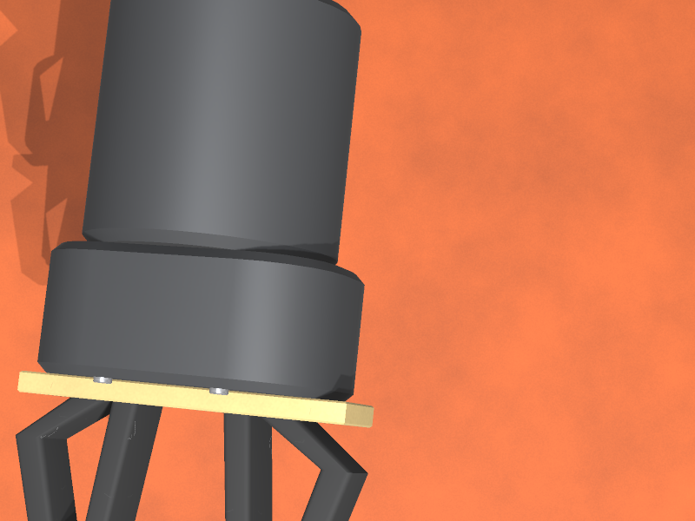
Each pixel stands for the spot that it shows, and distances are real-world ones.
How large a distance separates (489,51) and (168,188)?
15.51 inches

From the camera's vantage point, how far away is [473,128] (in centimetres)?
74.0

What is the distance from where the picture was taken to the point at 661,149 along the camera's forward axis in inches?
29.25

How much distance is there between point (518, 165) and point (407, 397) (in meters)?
0.129

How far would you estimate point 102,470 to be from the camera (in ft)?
1.325

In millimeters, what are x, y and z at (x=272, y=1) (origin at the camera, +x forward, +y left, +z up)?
(386, 20, 68)

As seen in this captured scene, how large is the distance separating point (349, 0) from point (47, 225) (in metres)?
0.189

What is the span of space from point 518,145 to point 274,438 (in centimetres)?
19.0

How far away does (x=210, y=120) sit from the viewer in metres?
0.380

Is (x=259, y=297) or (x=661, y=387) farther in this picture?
(x=661, y=387)

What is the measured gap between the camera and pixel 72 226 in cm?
72.4

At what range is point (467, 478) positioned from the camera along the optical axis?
717mm

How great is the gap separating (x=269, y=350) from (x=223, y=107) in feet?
0.210

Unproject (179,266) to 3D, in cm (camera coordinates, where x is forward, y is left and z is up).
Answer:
(38.3, 4.4, -0.1)

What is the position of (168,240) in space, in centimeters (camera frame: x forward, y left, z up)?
(38.0, 4.6, 0.5)

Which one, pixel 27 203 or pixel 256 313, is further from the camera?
pixel 27 203

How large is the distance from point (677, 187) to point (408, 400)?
17.3 cm

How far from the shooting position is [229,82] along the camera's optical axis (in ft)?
1.253

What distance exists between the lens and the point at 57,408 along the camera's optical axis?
16.22 inches

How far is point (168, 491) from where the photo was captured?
710 mm

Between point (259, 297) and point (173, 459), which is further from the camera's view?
point (173, 459)
